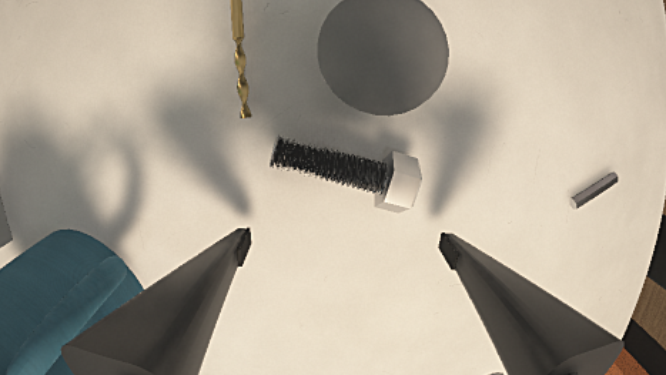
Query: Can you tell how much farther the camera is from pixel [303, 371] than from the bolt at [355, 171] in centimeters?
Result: 4.3 cm
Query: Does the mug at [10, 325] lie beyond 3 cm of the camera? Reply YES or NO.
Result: YES
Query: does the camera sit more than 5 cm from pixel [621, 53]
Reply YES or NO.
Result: YES
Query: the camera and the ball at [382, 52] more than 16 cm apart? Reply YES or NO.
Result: NO
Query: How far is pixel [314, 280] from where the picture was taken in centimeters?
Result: 13.3 cm
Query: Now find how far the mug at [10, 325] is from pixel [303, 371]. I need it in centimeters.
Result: 14.0 cm
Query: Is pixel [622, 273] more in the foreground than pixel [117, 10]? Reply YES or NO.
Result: NO
